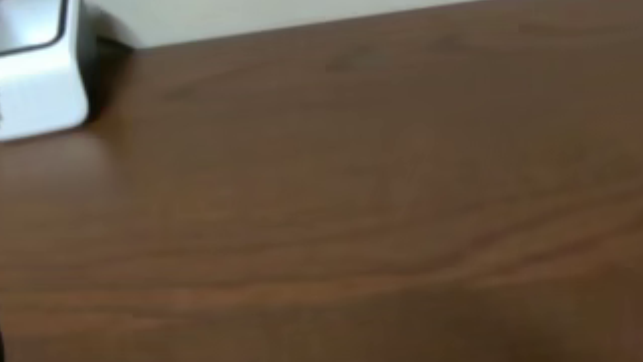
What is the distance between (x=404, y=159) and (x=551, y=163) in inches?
3.51

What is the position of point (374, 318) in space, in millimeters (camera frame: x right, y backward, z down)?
(26, -322, 65)

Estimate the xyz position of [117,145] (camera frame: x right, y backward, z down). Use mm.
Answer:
(-151, -482, -27)

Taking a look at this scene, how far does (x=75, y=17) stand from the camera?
50.6cm

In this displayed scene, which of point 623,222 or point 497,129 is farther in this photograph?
point 497,129

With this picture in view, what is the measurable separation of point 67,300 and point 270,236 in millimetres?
115

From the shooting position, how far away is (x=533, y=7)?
57.6 cm

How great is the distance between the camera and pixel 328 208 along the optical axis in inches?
15.39

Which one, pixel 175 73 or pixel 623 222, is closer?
pixel 623 222

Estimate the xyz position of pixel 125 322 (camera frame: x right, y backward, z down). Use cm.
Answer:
(-10.0, -34.2, 7.2)

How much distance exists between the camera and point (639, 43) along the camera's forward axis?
1.626 ft

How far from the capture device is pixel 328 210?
39.1 cm

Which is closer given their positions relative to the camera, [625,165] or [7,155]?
[625,165]

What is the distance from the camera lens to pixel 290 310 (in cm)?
33.2

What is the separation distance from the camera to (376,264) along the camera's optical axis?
0.349 meters

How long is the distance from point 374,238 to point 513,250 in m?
0.073

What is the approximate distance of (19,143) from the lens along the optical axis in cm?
50.5

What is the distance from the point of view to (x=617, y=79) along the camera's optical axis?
0.458 m

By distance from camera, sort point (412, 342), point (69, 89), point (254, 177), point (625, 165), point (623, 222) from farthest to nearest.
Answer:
point (69, 89) > point (254, 177) > point (625, 165) > point (623, 222) > point (412, 342)

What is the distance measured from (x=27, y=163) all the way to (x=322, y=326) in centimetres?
28.0

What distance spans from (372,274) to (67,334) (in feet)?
0.523

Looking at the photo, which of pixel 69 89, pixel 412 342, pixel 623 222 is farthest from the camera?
pixel 69 89

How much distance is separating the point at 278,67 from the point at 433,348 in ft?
1.025
